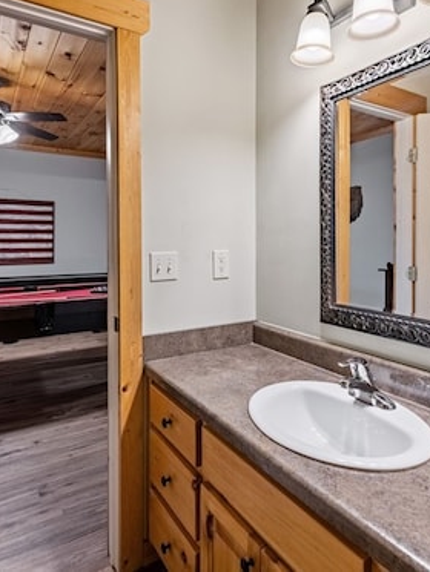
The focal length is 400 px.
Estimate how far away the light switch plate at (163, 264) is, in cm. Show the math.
Opposite edges: (163, 251), (163, 281)
Real size ≈ 12.5 cm
Size in the image = 281 − 251 = 30 px
Distance = focal length × real size ÷ size in the image = 400 × 12.5 ÷ 30 = 166.7 cm
